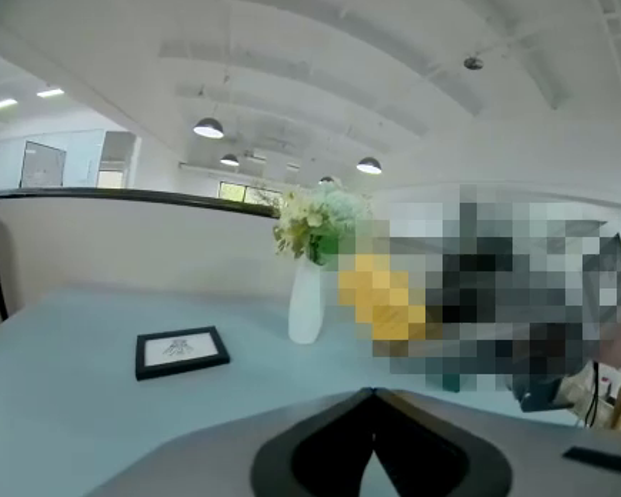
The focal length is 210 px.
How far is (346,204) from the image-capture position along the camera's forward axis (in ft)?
1.060

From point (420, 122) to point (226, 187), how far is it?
17.181 ft

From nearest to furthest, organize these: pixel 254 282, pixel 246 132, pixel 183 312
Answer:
1. pixel 183 312
2. pixel 254 282
3. pixel 246 132

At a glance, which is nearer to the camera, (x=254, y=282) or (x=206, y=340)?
(x=206, y=340)

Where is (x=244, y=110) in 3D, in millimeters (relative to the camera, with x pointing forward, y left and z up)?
(4796, 1620, 3166)

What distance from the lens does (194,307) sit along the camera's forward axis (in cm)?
52.6

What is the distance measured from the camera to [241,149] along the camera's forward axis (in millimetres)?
6264

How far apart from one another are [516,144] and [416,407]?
4.227m

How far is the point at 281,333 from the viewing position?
47.2 centimetres

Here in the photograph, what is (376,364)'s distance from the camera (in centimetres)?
38.3

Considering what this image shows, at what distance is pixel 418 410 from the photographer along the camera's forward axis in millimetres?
64

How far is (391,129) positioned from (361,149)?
1.070 metres

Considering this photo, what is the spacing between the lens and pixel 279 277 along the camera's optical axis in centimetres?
67.6

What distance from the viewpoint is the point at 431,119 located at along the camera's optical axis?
141.12 inches

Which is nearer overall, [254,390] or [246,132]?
[254,390]

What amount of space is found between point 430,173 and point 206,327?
4.750 m

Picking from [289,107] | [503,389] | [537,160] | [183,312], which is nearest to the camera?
[503,389]

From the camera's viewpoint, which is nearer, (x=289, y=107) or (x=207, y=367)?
(x=207, y=367)

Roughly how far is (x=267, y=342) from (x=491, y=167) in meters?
4.143

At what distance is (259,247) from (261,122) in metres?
5.592

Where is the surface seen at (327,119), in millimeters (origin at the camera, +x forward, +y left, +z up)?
(4593, -262, 2885)

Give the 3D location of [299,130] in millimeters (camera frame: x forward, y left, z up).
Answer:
(5240, 376, 2907)

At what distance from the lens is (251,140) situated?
6.044m
